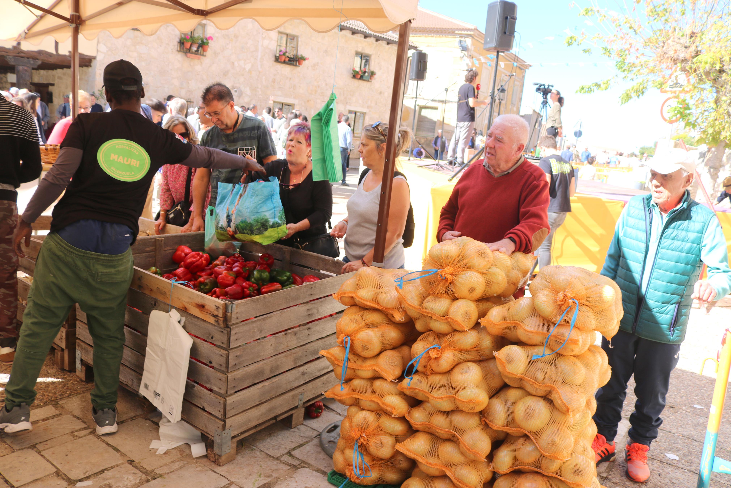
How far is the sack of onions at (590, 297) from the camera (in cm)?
200.2
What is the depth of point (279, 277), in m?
3.30
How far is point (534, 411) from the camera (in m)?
2.01
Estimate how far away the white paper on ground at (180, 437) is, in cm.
275.6
